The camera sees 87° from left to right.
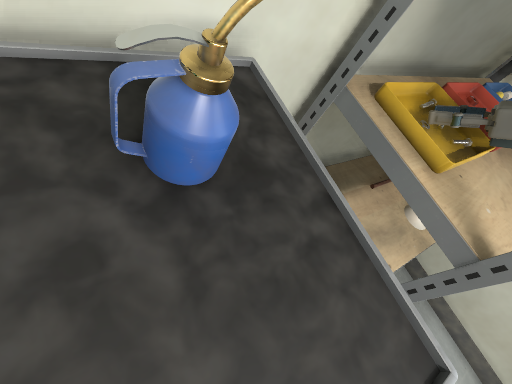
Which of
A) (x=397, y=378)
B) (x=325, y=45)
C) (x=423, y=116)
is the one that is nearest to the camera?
(x=397, y=378)

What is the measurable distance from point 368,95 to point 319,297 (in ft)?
1.464

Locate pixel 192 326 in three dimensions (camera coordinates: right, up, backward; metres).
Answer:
(-0.048, -0.102, -0.204)

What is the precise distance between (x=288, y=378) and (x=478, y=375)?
6.347 feet

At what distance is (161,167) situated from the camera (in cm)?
24.0

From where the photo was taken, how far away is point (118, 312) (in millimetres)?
190

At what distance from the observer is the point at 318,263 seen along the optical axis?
278 mm

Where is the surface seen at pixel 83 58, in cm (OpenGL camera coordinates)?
(-18.7, 14.5, -29.3)

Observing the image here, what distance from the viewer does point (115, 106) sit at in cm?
18.2

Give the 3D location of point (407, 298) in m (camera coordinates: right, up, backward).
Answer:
(0.161, -0.113, -0.287)

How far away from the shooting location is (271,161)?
1.070 feet

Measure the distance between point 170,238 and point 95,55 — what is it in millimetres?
225

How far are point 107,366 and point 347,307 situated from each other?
8.13 inches

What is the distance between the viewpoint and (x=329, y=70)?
0.581 meters

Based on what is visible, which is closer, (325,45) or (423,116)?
(325,45)

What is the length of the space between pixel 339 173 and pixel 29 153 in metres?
0.989

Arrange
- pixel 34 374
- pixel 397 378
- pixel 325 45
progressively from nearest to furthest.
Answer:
pixel 34 374 < pixel 397 378 < pixel 325 45

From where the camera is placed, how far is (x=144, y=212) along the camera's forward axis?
0.234 meters

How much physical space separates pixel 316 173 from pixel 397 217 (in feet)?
2.864

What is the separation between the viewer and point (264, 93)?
1.282 ft

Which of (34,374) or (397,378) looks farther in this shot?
(397,378)

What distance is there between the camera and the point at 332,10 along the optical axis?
442 millimetres

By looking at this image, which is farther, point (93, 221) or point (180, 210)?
point (180, 210)
